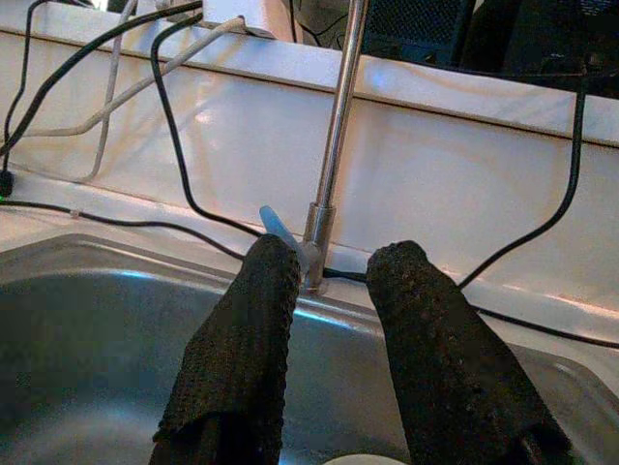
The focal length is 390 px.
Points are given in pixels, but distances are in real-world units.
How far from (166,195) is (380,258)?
0.42m

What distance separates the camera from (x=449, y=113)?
1.249 ft

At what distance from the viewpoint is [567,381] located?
1.056ft

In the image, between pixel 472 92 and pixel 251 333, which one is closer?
pixel 251 333

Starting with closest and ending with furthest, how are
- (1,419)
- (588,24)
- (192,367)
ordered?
(192,367), (1,419), (588,24)

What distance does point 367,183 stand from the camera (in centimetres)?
41.7

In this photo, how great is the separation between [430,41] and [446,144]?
0.15m

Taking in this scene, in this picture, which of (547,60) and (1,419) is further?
(547,60)

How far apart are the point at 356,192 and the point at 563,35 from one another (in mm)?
255

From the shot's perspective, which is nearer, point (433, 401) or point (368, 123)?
point (433, 401)

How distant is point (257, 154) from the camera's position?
0.43m

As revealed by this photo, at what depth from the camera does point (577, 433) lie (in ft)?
0.87

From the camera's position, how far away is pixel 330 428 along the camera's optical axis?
1.192ft

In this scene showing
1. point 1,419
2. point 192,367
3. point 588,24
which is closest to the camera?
point 192,367

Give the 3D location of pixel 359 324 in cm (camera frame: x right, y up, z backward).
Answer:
(4.7, -8.8, -35.1)

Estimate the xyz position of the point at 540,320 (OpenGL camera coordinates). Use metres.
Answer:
(0.248, -0.099, -0.406)

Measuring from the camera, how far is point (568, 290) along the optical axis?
0.41 metres

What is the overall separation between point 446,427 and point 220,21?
396 mm

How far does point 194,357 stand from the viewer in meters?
0.07

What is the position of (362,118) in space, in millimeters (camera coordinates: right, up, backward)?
(57, 113, -402)

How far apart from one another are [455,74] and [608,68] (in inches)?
6.25

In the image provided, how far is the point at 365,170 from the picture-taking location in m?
0.41

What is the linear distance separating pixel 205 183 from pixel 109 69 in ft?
0.49
